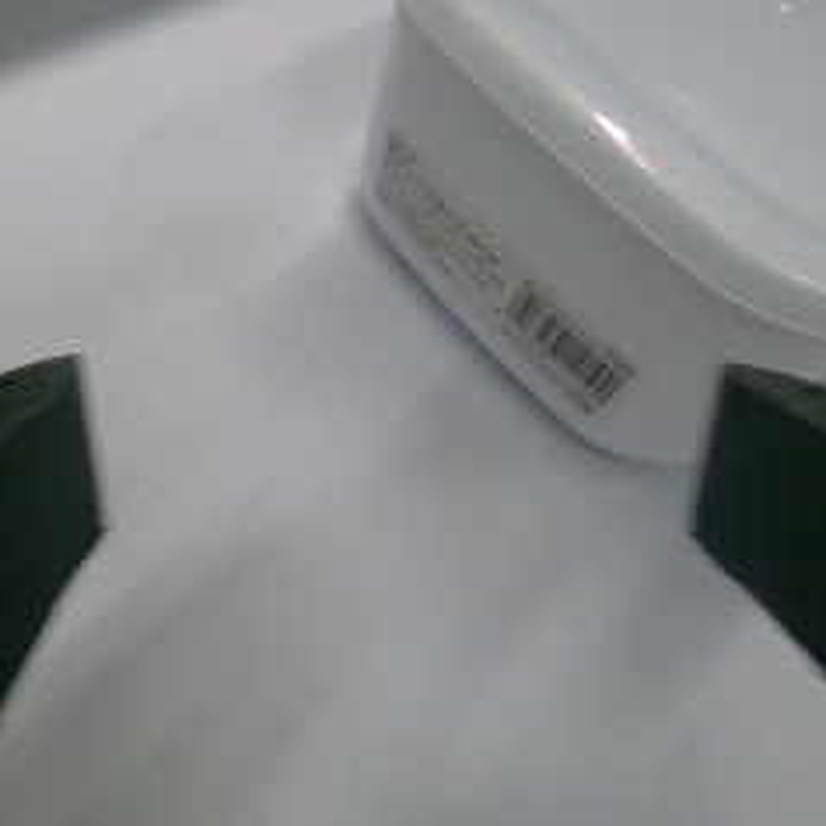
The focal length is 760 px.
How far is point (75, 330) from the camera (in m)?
0.153
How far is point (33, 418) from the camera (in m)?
0.083
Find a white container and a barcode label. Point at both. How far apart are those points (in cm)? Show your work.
White container: at (694, 183), depth ≈ 11.3 cm
Barcode label: at (589, 372), depth ≈ 14.5 cm
Offset across the image ≈ 2.7 cm
Depth offset = 14.5 - 11.3 = 3.2 cm
Straight-line distance = √(offset across the image² + depth offset²) = √(2.7² + 3.2²) = 4.2 cm
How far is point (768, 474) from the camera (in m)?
0.090
